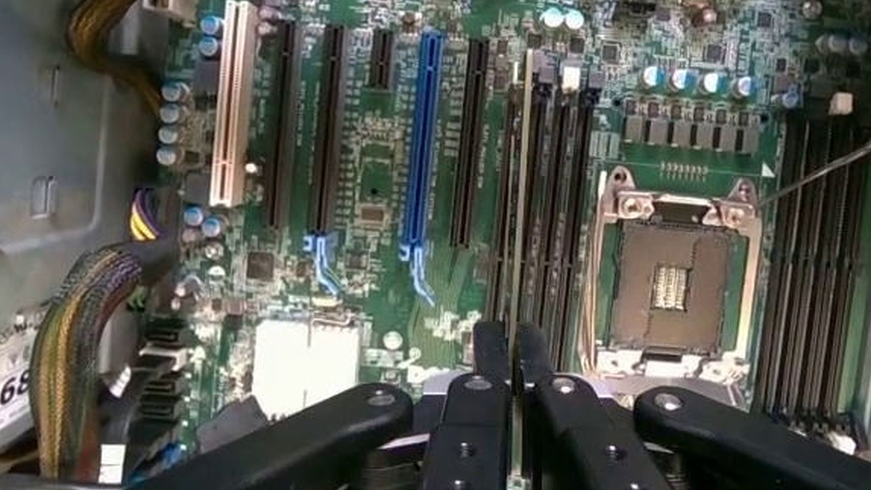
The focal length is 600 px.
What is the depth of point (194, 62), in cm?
25.3
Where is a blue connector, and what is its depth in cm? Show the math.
Position in the image: (431, 41)
Opposite edges: (416, 291), (427, 32)
Apparent size = √((427 - 416)² + (291 - 32)²) = 259 px
Physical size ≈ 10.7 cm
Distance from the camera = focal length · physical size / apparent size = 600 · 10.7 / 259 = 24.8 cm
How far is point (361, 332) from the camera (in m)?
0.263
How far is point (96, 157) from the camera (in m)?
0.227
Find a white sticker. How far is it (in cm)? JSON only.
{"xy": [2, 354], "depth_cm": 19.1}
